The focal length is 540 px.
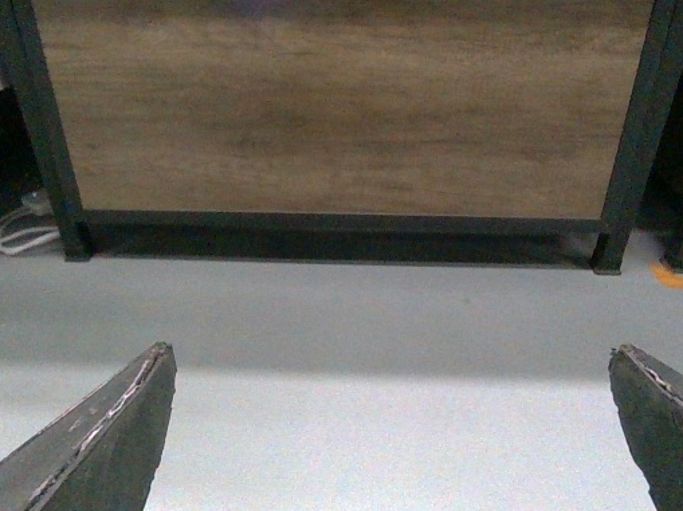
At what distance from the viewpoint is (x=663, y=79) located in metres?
0.84

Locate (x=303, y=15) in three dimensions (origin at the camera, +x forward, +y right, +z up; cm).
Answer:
(80.9, -5.7, 36.9)

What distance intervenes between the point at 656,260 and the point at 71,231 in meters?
1.17

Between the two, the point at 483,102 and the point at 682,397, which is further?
the point at 483,102

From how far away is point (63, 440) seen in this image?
73mm

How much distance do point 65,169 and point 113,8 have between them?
318mm

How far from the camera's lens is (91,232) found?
3.626 ft

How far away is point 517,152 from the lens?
0.91 meters

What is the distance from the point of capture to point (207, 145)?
0.94m

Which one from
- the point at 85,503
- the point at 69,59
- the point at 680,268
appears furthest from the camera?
the point at 680,268

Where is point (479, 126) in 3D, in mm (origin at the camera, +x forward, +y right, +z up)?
(891, 232, 217)

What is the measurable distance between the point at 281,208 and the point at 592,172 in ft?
1.83

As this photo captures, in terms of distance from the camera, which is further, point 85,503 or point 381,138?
point 381,138

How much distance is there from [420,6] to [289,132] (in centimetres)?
29.2

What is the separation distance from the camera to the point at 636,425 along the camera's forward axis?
0.303ft

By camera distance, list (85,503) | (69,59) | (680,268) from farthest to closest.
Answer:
(680,268), (69,59), (85,503)

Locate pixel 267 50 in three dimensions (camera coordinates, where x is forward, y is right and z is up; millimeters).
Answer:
(840, -117, 326)

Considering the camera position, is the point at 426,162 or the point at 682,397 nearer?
the point at 682,397

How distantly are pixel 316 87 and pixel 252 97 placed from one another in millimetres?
107

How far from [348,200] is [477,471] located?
50.9cm

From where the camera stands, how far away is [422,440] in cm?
70.9

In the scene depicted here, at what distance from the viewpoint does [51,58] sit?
0.87 m

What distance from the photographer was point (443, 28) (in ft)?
2.66
